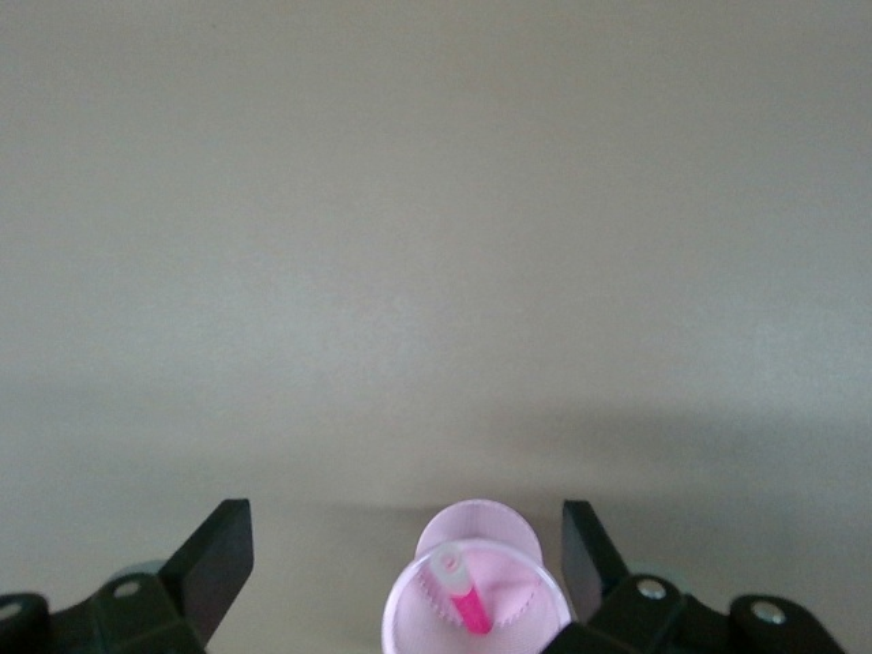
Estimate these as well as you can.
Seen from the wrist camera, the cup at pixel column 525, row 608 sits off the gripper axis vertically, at 12 centimetres down.
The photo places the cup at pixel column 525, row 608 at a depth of 32 centimetres.
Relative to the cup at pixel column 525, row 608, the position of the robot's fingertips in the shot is higher.
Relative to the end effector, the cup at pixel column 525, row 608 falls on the right.
